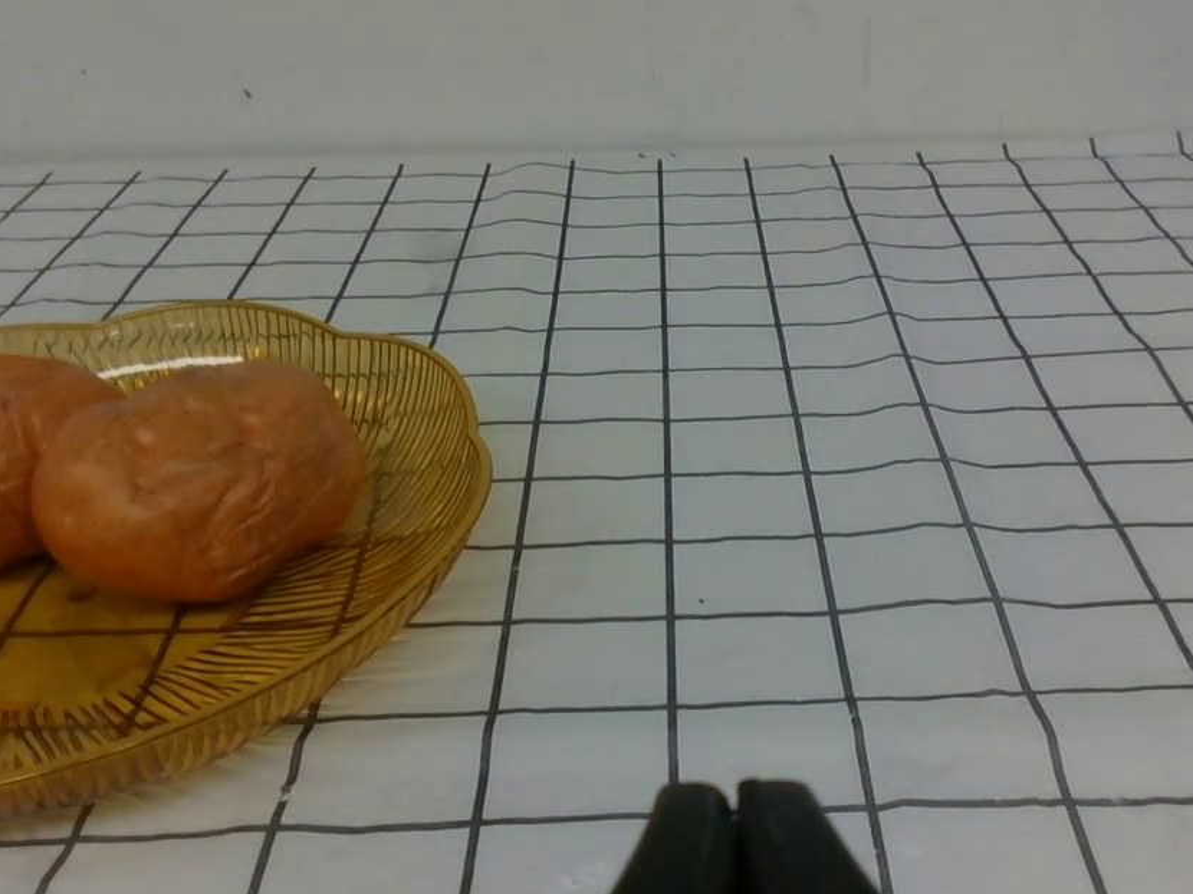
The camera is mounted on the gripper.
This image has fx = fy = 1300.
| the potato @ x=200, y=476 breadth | 9.0 cm |
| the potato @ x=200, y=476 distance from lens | 35.6 cm |
